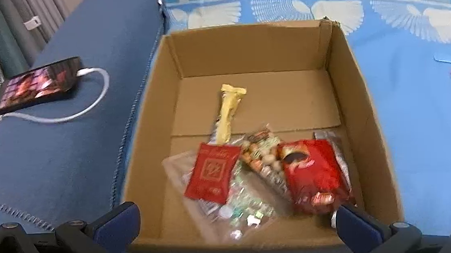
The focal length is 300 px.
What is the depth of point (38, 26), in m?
0.69
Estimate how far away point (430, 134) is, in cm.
43.4
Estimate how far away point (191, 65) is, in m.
0.51
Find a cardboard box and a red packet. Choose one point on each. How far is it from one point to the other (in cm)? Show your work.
Cardboard box: pixel (298, 70), depth: about 51.7 cm
Red packet: pixel (208, 184), depth: about 37.2 cm
Difference in the image plane: about 22.4 cm
Depth difference = 51.7 - 37.2 = 14.5 cm
Straight-line distance = sqrt(difference in the image plane^2 + depth difference^2) = sqrt(22.4^2 + 14.5^2) = 26.7 cm
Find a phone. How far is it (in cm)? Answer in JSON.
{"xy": [51, 81], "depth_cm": 36.8}
